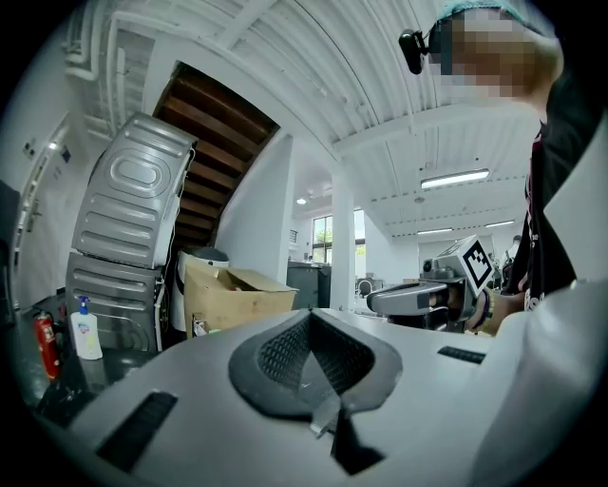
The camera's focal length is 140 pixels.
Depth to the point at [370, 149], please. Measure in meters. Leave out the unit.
1.78
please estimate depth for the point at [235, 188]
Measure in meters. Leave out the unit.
1.79
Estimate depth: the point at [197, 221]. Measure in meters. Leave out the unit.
1.93
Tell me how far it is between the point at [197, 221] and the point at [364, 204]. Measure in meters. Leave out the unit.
3.28
